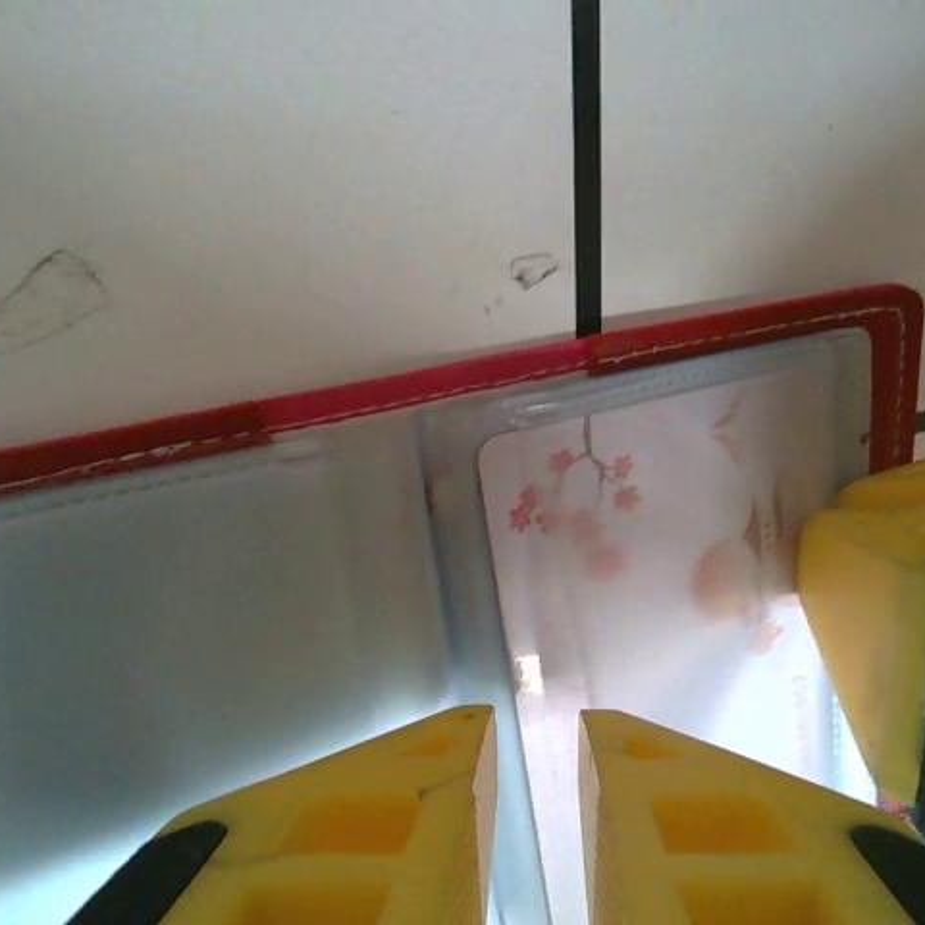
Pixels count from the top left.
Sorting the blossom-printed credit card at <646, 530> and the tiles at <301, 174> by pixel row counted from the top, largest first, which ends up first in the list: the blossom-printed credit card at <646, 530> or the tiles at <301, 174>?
The blossom-printed credit card.
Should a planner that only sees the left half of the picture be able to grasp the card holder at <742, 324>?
No.
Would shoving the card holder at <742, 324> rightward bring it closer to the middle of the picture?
No.
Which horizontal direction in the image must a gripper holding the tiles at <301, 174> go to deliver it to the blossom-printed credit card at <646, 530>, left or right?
Right.
